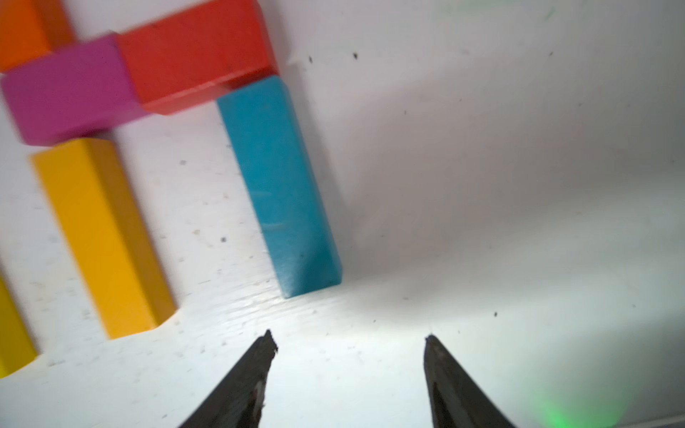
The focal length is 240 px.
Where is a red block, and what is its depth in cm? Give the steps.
Pixel: (203, 52)
Opposite edges: (132, 79), (266, 30)
Size in the image = √((266 - 132)² + (79 - 30)²) = 143 px
True size ≈ 5.9 cm
Distance = focal length · true size / size in the image = 240 · 5.9 / 143 = 9.9 cm
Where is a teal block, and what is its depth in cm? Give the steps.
Pixel: (258, 112)
Opposite edges: (251, 198), (314, 177)
Size in the image = √((314 - 251)² + (198 - 177)²) = 66 px
True size ≈ 2.9 cm
Distance = focal length · true size / size in the image = 240 · 2.9 / 66 = 10.5 cm
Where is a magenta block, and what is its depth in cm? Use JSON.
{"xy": [70, 94], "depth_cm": 10.0}
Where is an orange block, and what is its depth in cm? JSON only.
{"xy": [79, 170], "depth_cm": 10.5}
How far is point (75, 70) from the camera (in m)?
0.099
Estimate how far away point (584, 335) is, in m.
0.124
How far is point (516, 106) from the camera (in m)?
0.107
